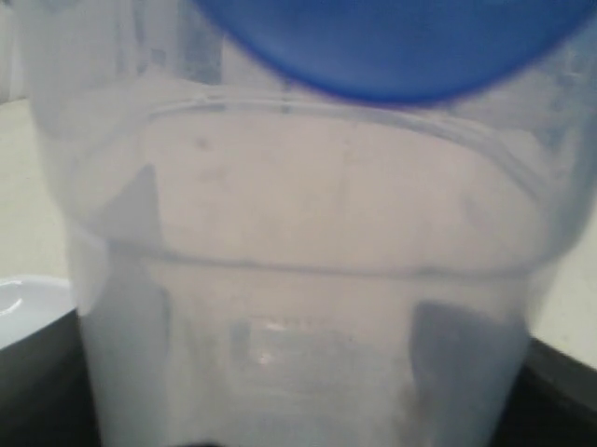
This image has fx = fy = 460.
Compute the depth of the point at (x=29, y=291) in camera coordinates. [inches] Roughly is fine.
~9 in
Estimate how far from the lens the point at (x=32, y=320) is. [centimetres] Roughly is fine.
~22 cm
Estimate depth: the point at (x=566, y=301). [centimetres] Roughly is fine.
~28 cm
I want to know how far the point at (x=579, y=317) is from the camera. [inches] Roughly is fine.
~10 in
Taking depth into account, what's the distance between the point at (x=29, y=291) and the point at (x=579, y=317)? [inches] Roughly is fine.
~12 in
